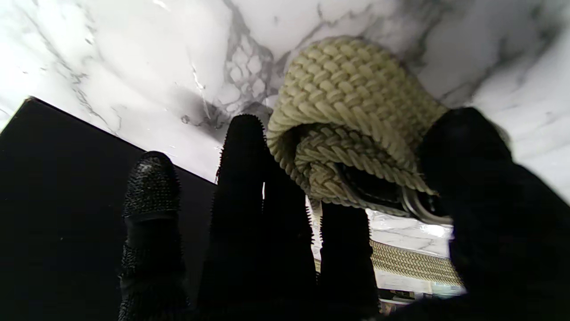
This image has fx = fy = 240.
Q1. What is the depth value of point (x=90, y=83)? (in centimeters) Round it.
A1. Roughly 12 centimeters from the viewpoint.

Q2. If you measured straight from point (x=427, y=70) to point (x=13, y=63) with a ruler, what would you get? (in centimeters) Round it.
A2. ~18 centimeters

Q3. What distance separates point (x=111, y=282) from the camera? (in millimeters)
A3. I'd say 142 millimeters.

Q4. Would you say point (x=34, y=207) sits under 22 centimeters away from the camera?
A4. yep

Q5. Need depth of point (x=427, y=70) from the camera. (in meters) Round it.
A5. 0.09 meters.

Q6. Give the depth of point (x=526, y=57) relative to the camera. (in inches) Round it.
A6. About 3 inches from the camera.

